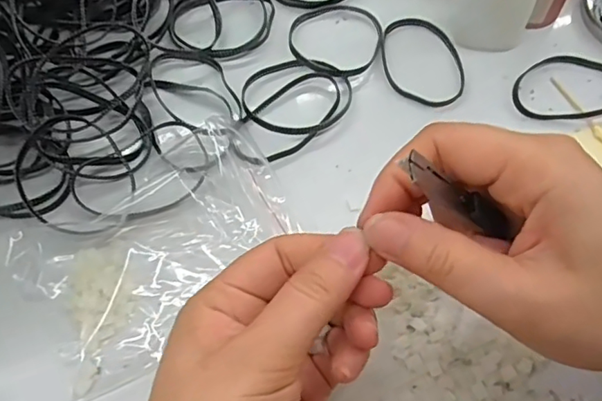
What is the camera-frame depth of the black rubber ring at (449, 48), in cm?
32.7
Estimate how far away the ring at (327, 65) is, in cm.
33.0
